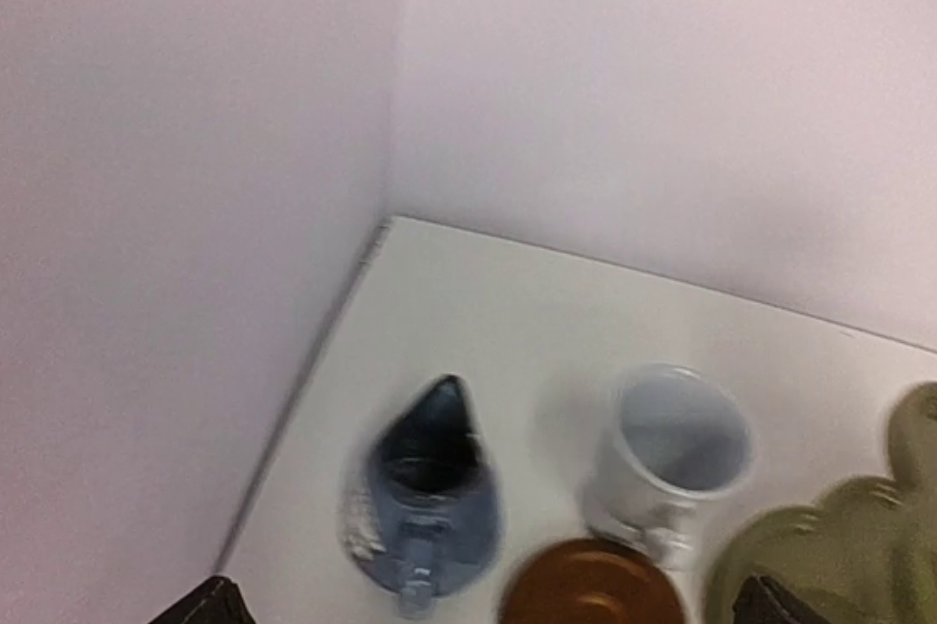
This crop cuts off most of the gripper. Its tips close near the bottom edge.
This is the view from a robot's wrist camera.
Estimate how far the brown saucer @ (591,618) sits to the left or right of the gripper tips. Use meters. Approximately 0.054 m to the right.
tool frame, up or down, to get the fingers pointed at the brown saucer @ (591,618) Move the gripper down.
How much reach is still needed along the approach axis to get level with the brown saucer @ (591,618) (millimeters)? 131 mm or so.
